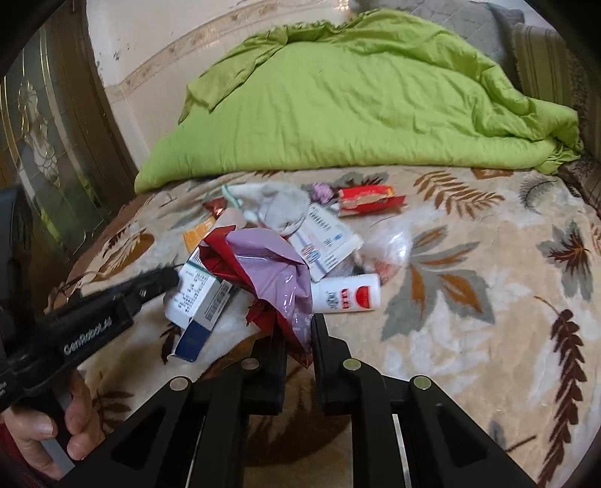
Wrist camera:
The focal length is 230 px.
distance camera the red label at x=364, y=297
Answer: 17.3 cm.
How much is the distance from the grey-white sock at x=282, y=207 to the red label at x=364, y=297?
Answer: 11.8 cm.
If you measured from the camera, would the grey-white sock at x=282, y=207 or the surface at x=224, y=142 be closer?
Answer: The grey-white sock at x=282, y=207.
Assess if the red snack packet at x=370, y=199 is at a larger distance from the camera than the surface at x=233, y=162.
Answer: No.
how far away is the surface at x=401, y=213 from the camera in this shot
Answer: 27.0 cm.
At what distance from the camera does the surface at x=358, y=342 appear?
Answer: 16.8 cm.
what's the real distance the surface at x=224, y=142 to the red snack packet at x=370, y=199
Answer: 37.7 cm.
